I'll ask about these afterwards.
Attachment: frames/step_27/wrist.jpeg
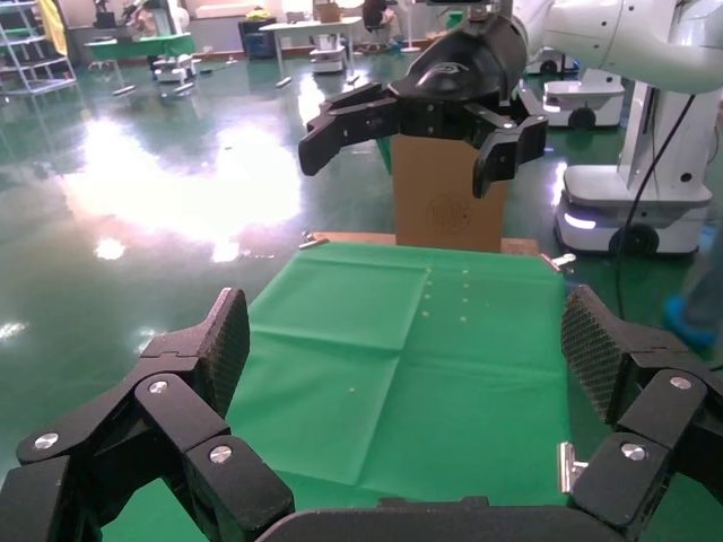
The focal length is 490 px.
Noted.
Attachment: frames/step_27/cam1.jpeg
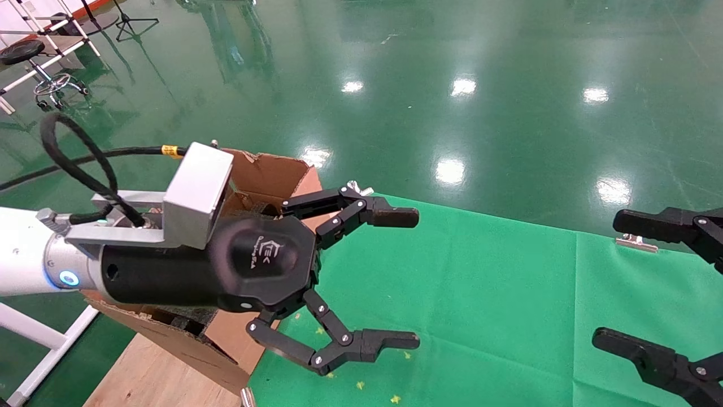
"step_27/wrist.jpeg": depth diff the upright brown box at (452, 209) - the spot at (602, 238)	-21.2 in.
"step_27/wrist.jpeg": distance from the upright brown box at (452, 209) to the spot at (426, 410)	46.2 in.
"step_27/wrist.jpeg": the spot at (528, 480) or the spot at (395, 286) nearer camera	The spot at (528, 480).
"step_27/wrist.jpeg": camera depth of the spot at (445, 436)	26.6 in.
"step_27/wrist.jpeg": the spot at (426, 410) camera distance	28.2 in.
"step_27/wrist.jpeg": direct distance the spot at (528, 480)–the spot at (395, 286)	18.7 in.
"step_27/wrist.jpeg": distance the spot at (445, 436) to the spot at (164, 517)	14.5 in.
